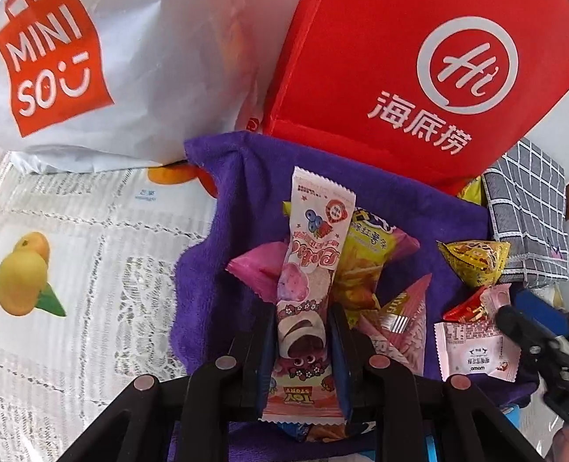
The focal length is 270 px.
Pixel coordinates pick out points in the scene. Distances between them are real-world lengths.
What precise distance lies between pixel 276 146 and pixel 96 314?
17.3cm

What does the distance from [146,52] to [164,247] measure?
123 millimetres

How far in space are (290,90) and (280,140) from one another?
1.65 inches

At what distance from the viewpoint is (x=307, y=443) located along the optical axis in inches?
4.25

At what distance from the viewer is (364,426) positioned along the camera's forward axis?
10.5cm

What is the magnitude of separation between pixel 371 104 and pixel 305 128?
2.11 inches

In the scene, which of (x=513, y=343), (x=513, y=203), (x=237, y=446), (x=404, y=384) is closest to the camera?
(x=404, y=384)

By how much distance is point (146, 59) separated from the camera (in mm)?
104

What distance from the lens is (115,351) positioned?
12.9cm

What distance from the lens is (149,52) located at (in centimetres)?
10.2

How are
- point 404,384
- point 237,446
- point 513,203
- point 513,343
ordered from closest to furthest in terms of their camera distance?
point 404,384 < point 237,446 < point 513,343 < point 513,203

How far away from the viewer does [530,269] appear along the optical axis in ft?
0.700

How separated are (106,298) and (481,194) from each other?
37.4cm

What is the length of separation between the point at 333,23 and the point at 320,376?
0.180 metres

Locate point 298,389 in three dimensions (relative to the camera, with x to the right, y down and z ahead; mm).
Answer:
(5, 63, 95)

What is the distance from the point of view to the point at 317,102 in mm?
176

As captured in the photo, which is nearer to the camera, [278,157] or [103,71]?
[103,71]

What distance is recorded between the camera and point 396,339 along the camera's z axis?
0.369 ft

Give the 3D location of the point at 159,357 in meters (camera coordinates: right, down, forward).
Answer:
(-0.076, 0.075, 0.137)

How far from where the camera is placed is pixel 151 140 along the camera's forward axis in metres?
0.162

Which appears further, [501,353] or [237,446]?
[501,353]

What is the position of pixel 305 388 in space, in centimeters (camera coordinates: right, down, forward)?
(0.8, 6.3, 9.5)

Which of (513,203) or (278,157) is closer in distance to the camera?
(278,157)
